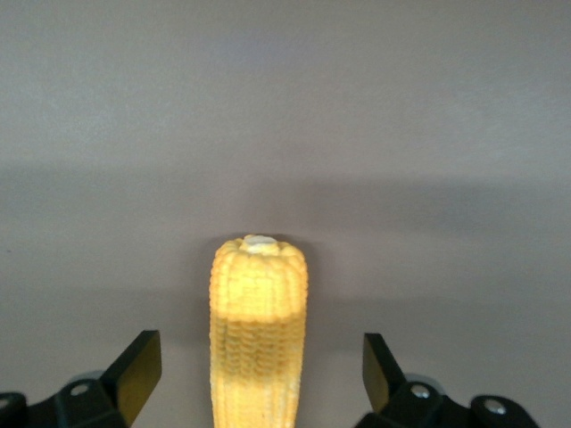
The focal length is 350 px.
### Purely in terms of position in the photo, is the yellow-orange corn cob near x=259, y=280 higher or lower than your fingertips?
Higher.

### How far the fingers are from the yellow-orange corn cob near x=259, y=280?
30 millimeters.

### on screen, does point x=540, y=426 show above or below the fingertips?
Below.

